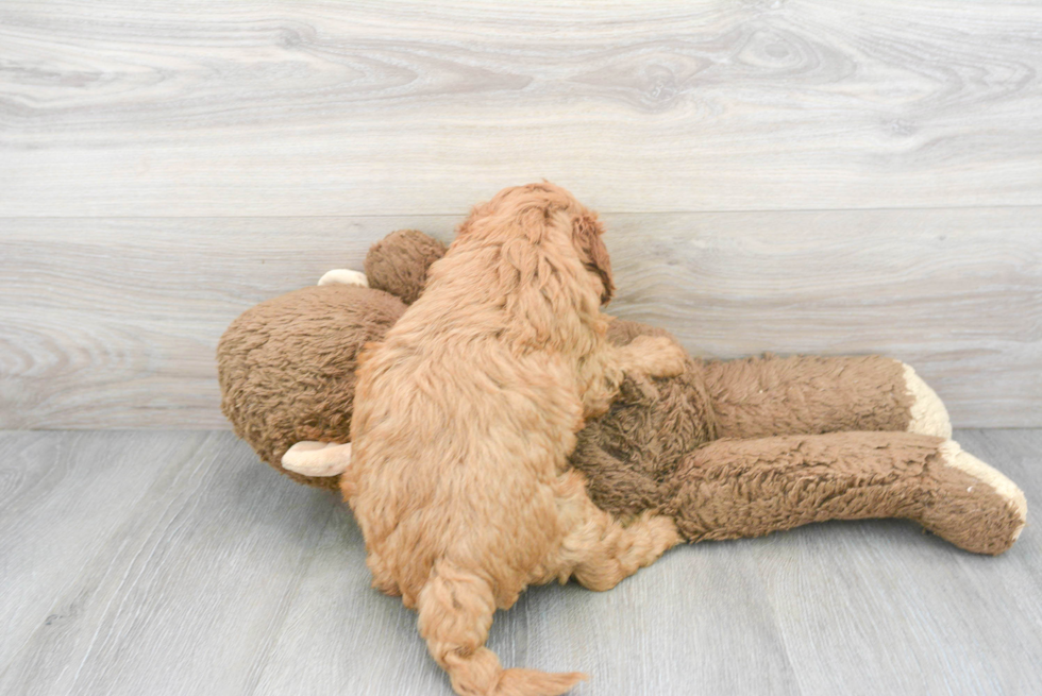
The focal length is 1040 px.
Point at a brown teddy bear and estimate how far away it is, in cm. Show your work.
Location: (651, 428)
Edges: (217, 352), (1021, 492)
Apparent size = √((1021 - 217)² + (492 - 352)²) = 816 px
True size ≈ 56.0 cm
Depth = focal length × true size / apparent size = 1040 × 56.0 / 816 = 71.4 cm
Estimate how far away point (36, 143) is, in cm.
79.4
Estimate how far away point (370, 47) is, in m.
0.747
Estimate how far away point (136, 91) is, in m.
0.772
